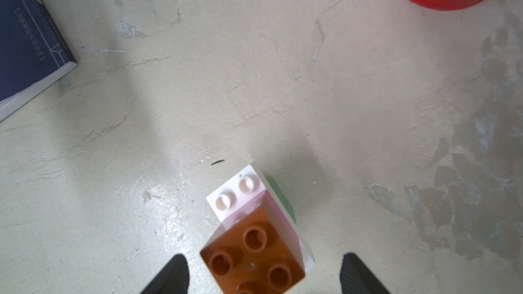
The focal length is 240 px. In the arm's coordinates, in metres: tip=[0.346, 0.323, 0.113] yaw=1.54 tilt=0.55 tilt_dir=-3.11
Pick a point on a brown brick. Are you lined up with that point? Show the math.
Brown brick: pixel (253, 270)
Where the gripper would land: (265, 271)
Error right in the picture ~ -0.005 m
Error up in the picture ~ 0.001 m
Picture right, in the arm's axes = (cos(yaw), sin(yaw)) = (cos(1.54), sin(1.54)) = (0.031, 1.000)
Picture up, in the arm's axes = (-sin(yaw), cos(yaw)) = (-1.000, 0.031)
Move = error right * picture right + error up * picture up = -0.005 * (0.031, 1.000) + 0.001 * (-1.000, 0.031) = (-0.001, -0.005) m
New position = tip + move = (0.346, 0.323) + (-0.001, -0.005) = (0.345, 0.318) m
Length of the move = sqrt((-0.001)**2 + (-0.005)**2) = 0.005 m
Lined up (within 0.02 m)? 0.005 < 0.02, so yes
